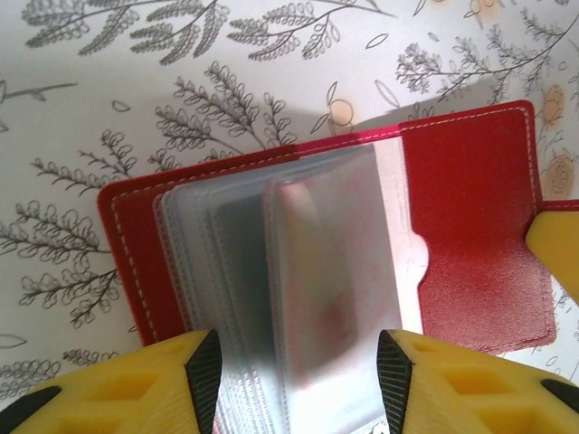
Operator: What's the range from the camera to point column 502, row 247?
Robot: 0.142m
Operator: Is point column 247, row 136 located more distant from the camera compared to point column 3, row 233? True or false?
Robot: true
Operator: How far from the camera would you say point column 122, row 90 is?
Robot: 0.091m
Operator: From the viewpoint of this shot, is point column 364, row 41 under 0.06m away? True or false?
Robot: false
